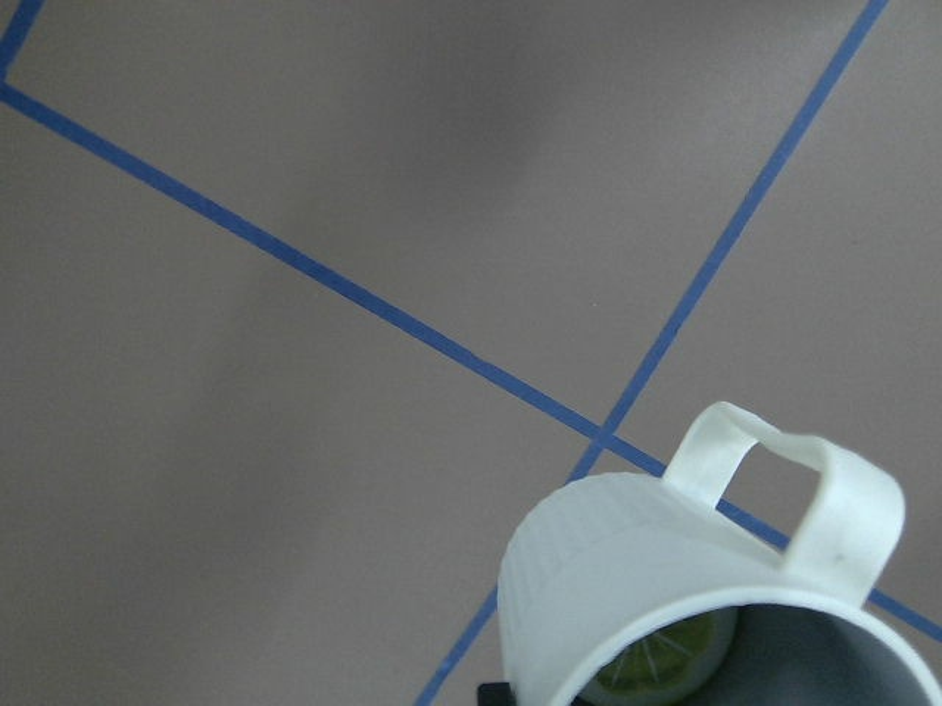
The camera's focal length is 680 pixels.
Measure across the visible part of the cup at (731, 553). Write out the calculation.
Physical size ≈ 9.6 cm
Endpoints: (505, 553), (891, 553)
Apparent size = 891 − 505 = 386 px
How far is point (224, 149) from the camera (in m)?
0.377
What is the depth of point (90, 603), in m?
0.418
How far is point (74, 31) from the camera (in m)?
0.358
